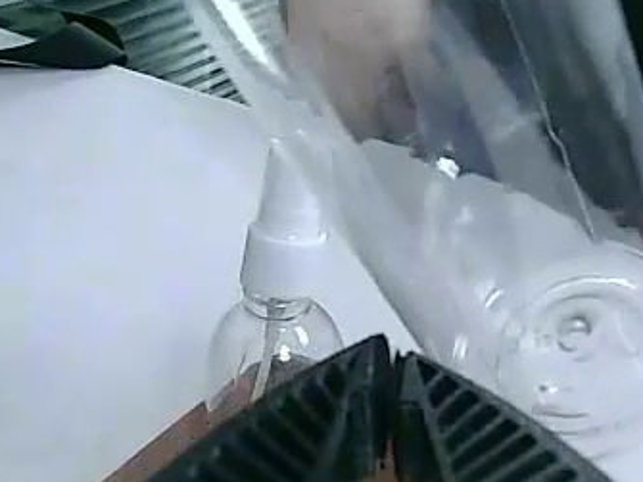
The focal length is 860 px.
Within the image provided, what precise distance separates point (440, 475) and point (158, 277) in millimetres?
350

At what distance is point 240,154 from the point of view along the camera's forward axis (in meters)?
0.553

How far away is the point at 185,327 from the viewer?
40.8cm

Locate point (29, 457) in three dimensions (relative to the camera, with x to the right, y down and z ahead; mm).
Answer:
(-107, 80, 342)

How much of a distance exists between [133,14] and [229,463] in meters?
1.002

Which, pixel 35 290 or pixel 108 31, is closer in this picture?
pixel 35 290

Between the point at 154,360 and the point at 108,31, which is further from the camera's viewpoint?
the point at 108,31

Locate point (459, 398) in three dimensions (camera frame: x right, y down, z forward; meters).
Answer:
(0.019, 0.021, 0.116)

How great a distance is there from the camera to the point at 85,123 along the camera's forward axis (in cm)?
58.2

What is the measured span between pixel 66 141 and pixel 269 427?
0.480m

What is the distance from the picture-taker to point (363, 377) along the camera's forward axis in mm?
126

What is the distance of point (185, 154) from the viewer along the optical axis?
0.551 metres

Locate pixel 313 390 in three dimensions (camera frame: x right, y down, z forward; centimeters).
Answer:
(-0.1, 2.1, 12.3)

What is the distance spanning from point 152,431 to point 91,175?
8.48 inches

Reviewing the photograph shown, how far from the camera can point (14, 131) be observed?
1.873 feet

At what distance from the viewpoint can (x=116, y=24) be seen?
1031 mm

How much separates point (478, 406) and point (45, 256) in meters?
0.377

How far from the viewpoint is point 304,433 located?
0.114m

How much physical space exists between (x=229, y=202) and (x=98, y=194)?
0.072 metres

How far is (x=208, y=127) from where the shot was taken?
583 mm
